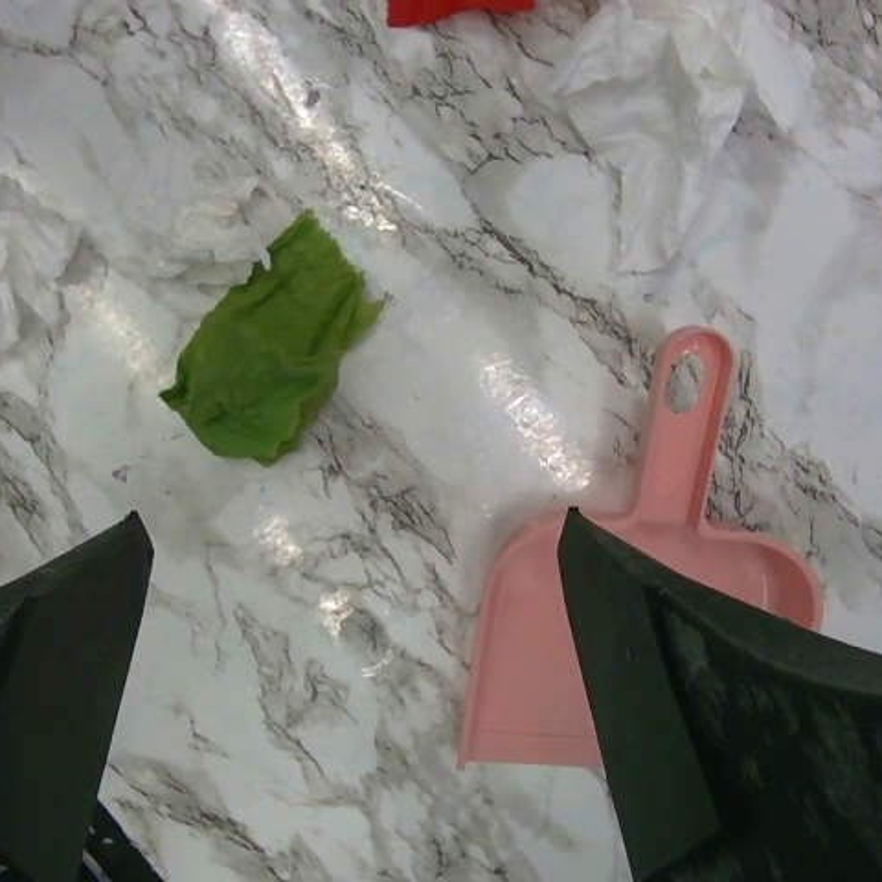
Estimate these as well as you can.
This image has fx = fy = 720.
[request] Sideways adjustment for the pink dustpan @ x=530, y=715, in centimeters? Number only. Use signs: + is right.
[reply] +7.4
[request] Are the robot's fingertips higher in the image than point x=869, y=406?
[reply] No
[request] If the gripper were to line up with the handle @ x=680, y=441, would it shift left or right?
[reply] right
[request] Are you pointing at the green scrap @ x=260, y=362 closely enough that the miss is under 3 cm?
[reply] No
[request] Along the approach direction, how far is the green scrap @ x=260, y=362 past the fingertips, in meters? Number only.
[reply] 0.115
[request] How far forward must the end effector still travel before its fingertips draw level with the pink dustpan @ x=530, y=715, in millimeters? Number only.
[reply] 36
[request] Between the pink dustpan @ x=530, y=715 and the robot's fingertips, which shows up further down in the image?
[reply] The pink dustpan @ x=530, y=715
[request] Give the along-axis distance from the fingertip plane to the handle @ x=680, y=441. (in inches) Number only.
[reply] 3.9
